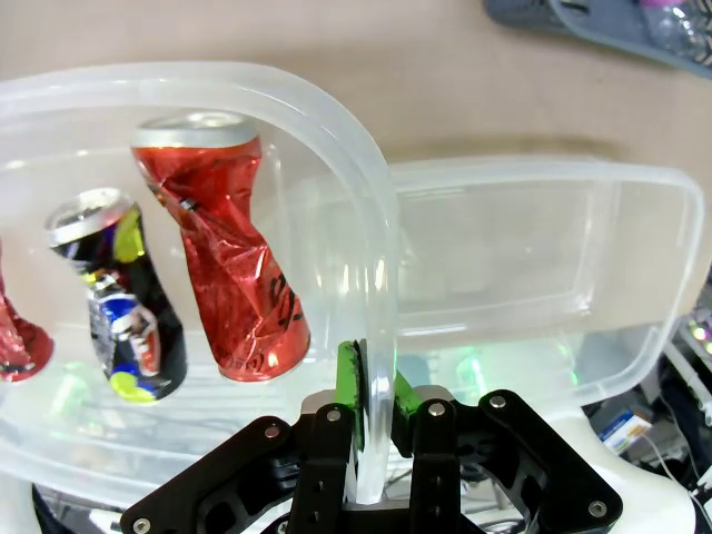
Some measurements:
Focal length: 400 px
The distance of the surface at x=405, y=211 from the surface at x=453, y=312 is about 11.2 centimeters.
The range offset of the surface at x=83, y=334 beyond the surface at x=435, y=170 is 6.6 centimeters.
Between the surface at x=327, y=365 and the surface at x=335, y=498, the one closer to the camera is the surface at x=335, y=498.
The depth of the surface at x=453, y=312 minus the depth of the surface at x=193, y=503 comes out to 29.4 centimeters.
Looking through the camera, the surface at x=405, y=211 is about 31.9 centimeters away.
